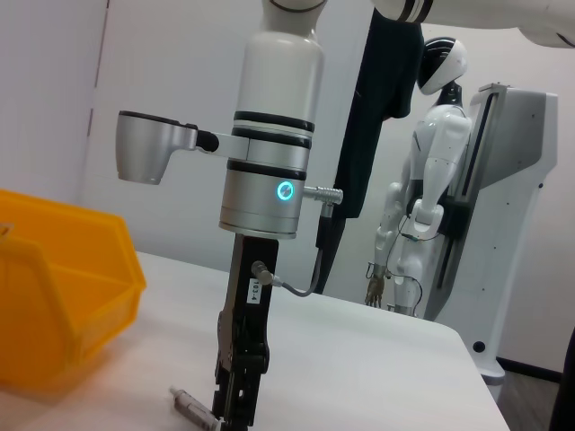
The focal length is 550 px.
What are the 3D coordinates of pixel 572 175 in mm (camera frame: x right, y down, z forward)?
(1394, -203, 2647)

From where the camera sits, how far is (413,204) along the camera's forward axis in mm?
2004

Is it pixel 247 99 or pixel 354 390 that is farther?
pixel 354 390

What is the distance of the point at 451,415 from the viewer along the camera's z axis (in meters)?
0.53

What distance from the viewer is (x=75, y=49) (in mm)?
783

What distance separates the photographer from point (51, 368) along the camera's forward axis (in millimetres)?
411

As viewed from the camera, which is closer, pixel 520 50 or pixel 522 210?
pixel 522 210

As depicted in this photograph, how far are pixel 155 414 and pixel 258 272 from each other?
152mm

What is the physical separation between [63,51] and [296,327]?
48.5cm

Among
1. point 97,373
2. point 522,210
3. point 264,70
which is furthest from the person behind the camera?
point 522,210

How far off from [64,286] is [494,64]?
8.205 ft

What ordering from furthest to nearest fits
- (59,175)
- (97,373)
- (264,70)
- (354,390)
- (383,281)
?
(383,281) > (59,175) > (354,390) > (97,373) > (264,70)

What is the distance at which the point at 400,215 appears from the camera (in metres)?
2.27

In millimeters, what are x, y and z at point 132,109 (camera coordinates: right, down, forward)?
(-236, -173, 875)

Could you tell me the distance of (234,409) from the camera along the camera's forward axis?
37.7cm

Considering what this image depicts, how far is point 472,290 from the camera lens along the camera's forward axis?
2001 mm

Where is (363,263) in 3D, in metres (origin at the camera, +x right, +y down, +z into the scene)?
(0.415, 0.232, 2.764)

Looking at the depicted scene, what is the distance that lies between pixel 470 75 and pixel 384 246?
940mm

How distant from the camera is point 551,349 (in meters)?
2.78

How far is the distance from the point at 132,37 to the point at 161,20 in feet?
0.17

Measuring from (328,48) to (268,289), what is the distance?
0.56 m

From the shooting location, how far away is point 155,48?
0.85 m

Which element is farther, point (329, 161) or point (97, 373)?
point (329, 161)
